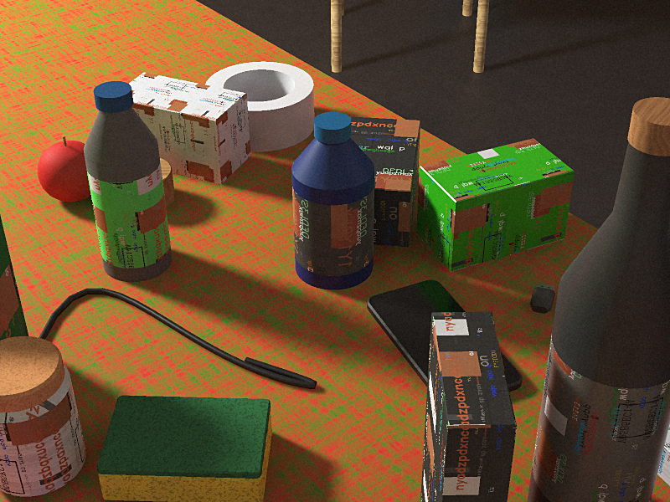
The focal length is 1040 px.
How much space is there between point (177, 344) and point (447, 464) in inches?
13.51

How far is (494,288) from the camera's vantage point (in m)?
0.889

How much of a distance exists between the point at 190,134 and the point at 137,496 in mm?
419

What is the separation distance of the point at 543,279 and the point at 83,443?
41.2 cm

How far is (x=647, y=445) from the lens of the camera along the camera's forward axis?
601 mm

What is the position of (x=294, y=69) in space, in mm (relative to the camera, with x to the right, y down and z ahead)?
(-44, -198, 1130)

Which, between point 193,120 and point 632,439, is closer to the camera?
point 632,439

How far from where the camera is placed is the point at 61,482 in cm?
70.2

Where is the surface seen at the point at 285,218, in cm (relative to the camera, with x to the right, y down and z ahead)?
(-4.7, -3.0, 97.9)

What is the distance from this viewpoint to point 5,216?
98.6 centimetres

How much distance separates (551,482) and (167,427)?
0.260 metres

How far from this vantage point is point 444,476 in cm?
55.2

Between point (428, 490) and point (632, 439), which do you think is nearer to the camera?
point (632, 439)

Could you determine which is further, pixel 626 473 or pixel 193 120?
pixel 193 120

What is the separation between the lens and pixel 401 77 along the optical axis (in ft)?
9.022

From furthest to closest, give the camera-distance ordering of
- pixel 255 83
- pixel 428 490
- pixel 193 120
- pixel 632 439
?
pixel 255 83, pixel 193 120, pixel 428 490, pixel 632 439

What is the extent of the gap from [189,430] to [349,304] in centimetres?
21.3

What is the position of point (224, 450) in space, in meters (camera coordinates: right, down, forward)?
(-0.074, 0.134, 0.694)

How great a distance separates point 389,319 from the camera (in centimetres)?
84.3

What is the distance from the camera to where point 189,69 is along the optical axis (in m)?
1.243

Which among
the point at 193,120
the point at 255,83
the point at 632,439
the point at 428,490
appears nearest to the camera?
the point at 632,439

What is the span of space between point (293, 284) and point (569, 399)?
0.350 meters

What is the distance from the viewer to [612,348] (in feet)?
1.827
